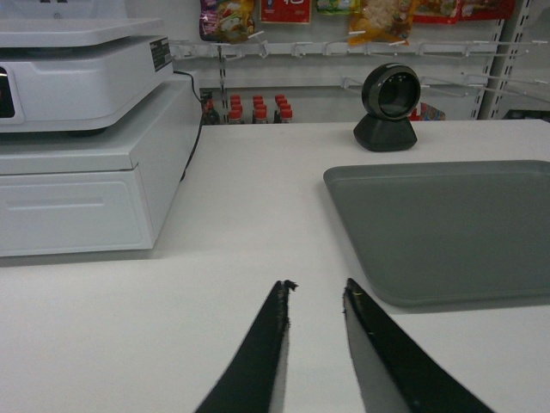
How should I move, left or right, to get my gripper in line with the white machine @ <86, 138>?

Left, I think.

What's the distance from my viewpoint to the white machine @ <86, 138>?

Estimated at 306 mm.

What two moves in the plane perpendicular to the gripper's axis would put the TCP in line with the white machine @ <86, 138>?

It's 179 mm left and 29 mm down.

